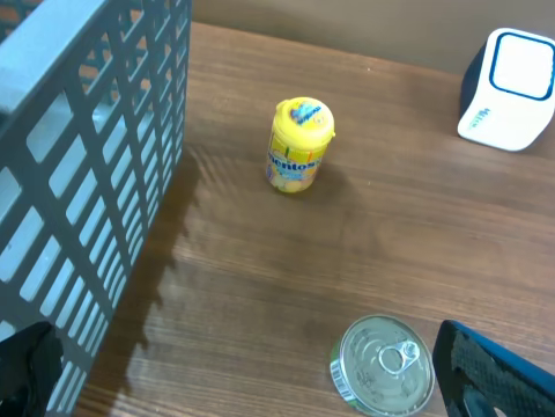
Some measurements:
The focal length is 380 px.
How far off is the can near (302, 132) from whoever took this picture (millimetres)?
335 mm

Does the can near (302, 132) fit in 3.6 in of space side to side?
yes

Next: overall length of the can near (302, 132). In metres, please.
0.096 m

